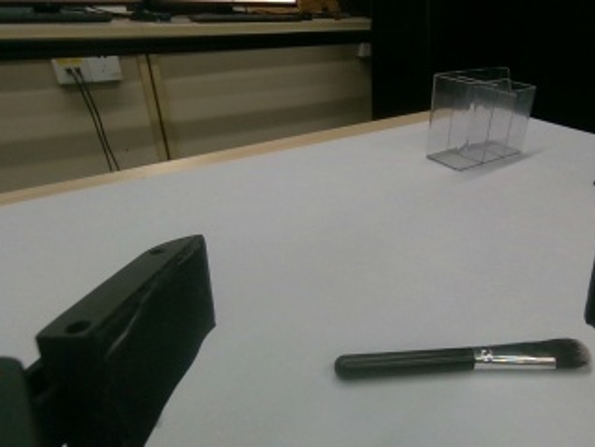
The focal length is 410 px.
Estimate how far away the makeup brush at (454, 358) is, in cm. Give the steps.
Real size ≈ 14.2 cm
Endpoints: (335, 365), (587, 352)
Size in the image = sqrt((587 - 335)^2 + (365 - 352)^2) = 252 px
Distance = focal length * real size / size in the image = 410 * 14.2 / 252 = 23.1 cm
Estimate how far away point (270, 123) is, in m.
1.694
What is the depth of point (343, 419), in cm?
19.3
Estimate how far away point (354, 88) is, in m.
1.885
